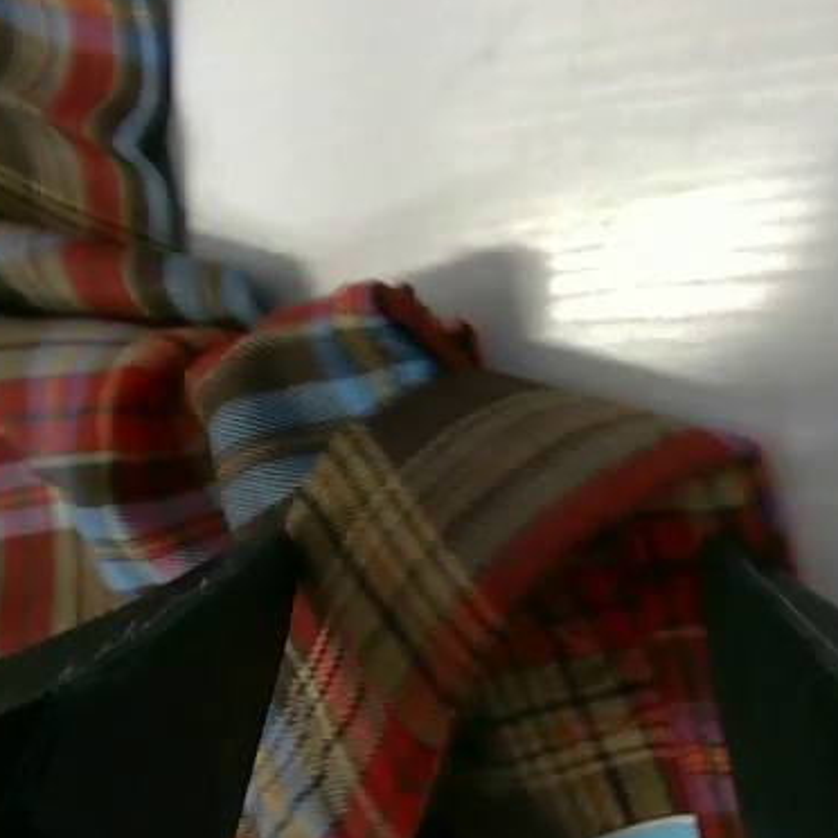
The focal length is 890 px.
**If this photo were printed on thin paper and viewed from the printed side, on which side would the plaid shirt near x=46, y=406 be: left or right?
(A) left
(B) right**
A

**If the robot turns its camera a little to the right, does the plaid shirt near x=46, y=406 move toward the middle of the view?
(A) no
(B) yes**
A

